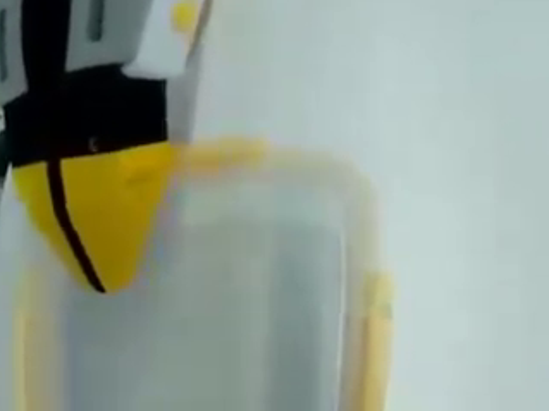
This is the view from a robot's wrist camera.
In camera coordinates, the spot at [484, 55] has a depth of 22.0 centimetres.
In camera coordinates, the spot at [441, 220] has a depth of 18.8 centimetres.
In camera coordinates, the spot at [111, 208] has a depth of 9.8 centimetres.
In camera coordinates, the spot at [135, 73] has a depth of 8.8 centimetres.
